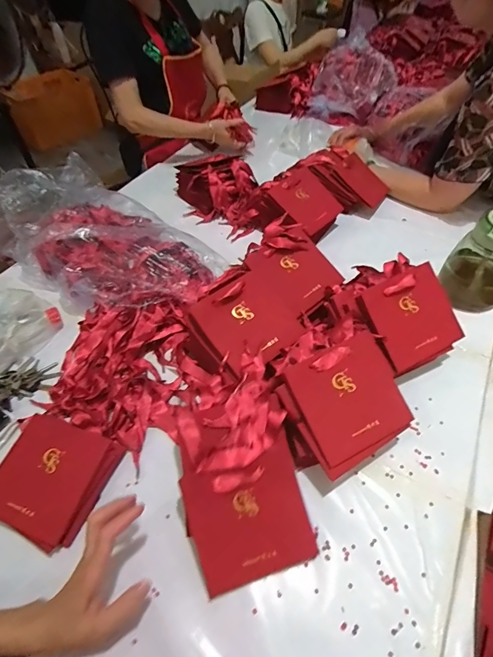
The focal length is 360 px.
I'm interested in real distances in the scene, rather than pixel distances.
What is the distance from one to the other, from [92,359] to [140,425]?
16.6 centimetres

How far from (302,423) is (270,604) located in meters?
0.212

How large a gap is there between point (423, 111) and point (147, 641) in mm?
1273

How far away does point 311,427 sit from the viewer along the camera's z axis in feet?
1.574

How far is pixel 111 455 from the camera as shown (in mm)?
524

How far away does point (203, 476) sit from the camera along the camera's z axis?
438mm

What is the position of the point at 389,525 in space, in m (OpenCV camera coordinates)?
(0.189, 0.260, 0.477)

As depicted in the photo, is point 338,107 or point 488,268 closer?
point 488,268

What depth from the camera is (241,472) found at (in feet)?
1.416

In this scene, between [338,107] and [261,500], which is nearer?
[261,500]

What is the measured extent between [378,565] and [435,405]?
0.845 feet

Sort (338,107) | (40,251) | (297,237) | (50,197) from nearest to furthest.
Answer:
(297,237) → (40,251) → (50,197) → (338,107)

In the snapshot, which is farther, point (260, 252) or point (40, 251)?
point (40, 251)

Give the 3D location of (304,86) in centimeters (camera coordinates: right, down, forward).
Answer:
(19.9, -82.6, 123.2)

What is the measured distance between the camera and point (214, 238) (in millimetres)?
877

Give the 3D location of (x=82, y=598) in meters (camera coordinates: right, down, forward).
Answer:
(-0.167, 0.275, 0.368)

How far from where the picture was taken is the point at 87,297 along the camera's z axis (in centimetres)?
70.9

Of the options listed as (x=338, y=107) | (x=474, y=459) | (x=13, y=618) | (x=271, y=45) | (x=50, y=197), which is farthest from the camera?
(x=271, y=45)

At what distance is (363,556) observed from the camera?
0.456m

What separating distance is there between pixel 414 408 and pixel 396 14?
8.338 feet

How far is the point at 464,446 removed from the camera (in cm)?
54.0

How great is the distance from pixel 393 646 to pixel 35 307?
74.9cm

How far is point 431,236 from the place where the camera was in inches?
33.23
